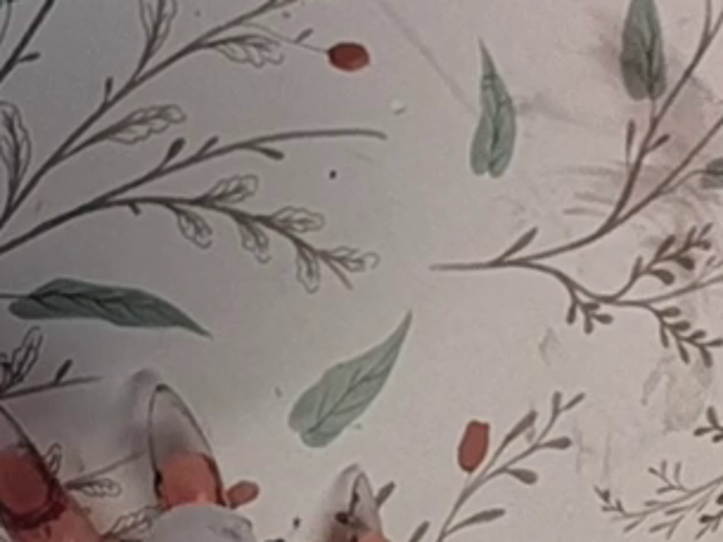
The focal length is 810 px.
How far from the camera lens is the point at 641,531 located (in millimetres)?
192

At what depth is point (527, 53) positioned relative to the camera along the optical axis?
0.534ft

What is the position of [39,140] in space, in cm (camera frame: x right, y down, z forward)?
(-5.6, -2.2, 13.1)

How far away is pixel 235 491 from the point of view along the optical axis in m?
0.15

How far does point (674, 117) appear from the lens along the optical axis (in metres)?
0.18

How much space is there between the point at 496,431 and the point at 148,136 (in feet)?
0.31

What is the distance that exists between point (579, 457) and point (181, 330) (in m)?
0.10

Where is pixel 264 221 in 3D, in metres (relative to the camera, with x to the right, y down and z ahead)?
(-0.018, -0.009, 0.147)

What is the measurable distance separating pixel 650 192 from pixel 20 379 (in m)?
0.14

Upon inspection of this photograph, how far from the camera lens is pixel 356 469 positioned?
0.527 feet

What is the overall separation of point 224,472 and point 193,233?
47 millimetres

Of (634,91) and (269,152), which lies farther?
(634,91)

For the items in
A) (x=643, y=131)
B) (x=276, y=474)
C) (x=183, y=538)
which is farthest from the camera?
(x=643, y=131)

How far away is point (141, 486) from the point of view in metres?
0.14

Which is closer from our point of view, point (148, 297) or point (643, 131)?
point (148, 297)

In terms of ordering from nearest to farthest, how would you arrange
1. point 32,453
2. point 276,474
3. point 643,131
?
point 32,453, point 276,474, point 643,131

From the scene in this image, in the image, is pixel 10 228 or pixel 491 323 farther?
pixel 491 323

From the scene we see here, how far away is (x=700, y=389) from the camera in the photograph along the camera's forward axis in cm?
19.3

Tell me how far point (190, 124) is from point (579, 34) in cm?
8.7

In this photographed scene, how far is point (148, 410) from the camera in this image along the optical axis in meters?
0.14

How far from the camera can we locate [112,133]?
13.5 centimetres

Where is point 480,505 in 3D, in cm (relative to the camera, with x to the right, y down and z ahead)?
(2.7, 5.1, 17.3)

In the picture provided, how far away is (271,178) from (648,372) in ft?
0.34
